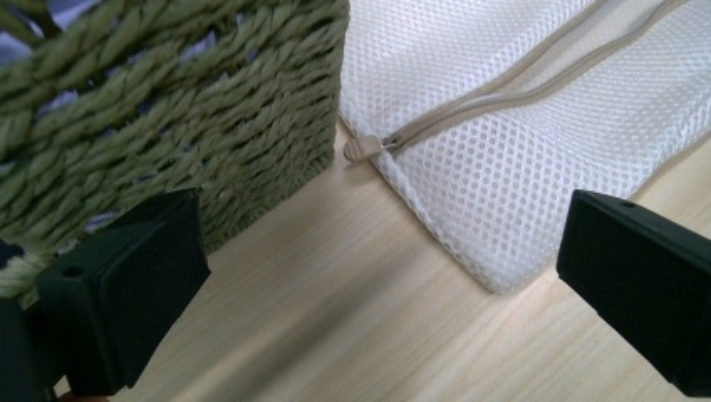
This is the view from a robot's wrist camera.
From the camera, how far is the spot at column 274, row 314?
Answer:
0.151m.
how much further is the spot at column 668, row 170 than the basket wall located at column 170, row 126 from the cam
Answer:
0.100m.
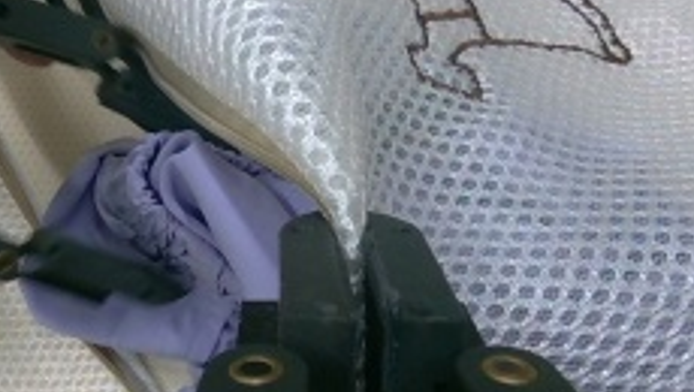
From the camera, how far is the spot at column 442, row 339?
Answer:
0.075m.
how much further is the spot at column 580, row 185 than the spot at column 55, row 34 from the cam
Answer:
0.024m.
